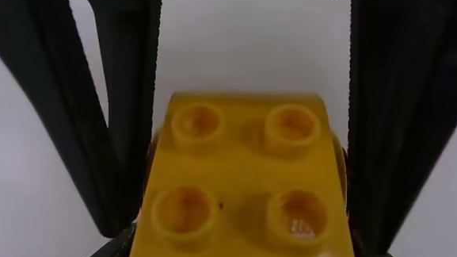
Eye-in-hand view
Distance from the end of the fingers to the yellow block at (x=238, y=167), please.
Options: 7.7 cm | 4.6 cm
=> 4.6 cm
